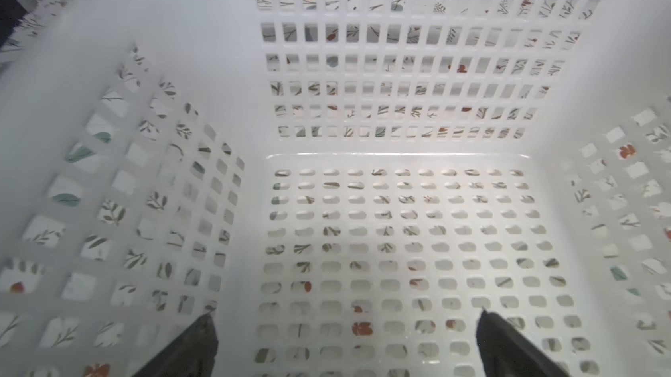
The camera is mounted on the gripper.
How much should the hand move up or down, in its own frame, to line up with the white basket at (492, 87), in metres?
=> 0.061 up
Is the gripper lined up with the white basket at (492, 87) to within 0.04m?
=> Nope.
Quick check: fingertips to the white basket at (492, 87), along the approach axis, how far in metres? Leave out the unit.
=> 0.102
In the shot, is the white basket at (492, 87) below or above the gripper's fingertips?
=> Above.
